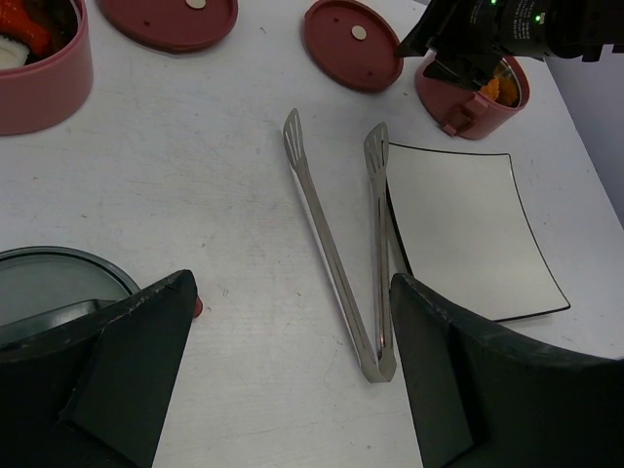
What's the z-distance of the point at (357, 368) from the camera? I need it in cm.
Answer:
From the lens, the point at (357, 368) is about 34.2 centimetres away.
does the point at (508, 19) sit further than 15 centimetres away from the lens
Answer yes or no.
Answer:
yes
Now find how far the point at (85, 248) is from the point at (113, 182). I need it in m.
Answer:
Going straight from the point at (113, 182) to the point at (85, 248) covers 0.061 metres.
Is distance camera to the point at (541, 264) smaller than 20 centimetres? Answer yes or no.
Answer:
no
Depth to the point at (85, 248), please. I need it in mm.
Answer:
The point at (85, 248) appears at a camera distance of 292 millimetres.
